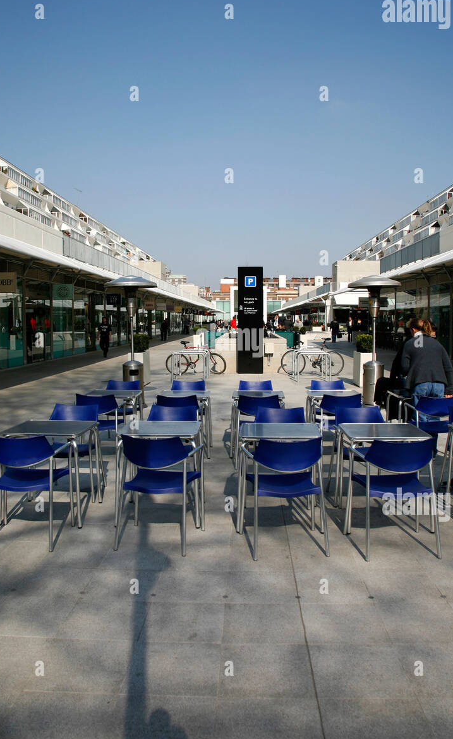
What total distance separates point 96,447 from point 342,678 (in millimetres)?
3231

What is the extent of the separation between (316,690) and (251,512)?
232cm

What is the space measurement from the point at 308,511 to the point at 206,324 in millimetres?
43832

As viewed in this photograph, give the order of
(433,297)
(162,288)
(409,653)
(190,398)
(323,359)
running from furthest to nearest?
(162,288), (433,297), (323,359), (190,398), (409,653)

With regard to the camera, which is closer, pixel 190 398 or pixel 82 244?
pixel 190 398

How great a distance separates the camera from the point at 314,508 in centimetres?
491

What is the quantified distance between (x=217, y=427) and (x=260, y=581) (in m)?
4.83

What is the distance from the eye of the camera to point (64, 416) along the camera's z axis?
18.4 feet

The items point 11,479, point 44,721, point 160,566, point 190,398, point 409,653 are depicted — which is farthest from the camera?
point 190,398

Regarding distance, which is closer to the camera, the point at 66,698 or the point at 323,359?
the point at 66,698

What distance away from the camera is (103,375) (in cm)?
1501

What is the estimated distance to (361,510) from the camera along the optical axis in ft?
16.2

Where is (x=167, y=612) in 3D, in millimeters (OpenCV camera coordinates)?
(-338, 1389, 3135)

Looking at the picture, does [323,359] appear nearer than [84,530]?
No

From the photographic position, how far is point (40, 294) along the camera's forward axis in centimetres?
1806

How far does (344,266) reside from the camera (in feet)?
129

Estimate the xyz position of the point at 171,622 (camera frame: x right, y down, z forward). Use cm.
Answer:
(-30, 140, 304)

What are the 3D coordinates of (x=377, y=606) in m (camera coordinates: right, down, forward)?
(0.89, 1.40, 3.24)

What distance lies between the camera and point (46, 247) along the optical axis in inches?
710

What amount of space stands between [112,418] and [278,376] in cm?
810

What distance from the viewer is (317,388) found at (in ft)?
23.8

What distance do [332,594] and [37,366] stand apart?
15719 millimetres

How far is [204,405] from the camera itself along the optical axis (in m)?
6.69
